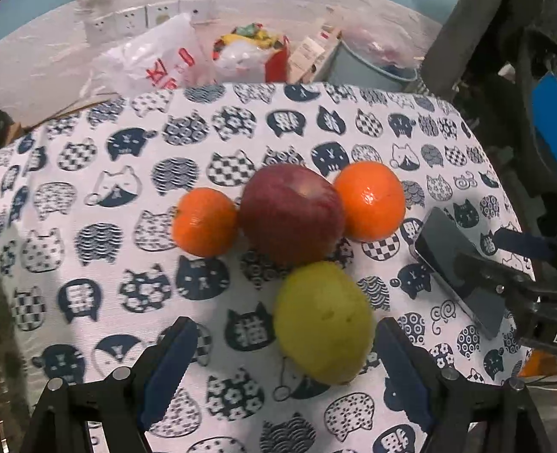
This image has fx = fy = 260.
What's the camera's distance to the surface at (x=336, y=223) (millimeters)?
162 mm

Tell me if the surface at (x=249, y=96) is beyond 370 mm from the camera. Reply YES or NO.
NO

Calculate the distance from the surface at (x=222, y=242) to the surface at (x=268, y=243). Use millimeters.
31 mm

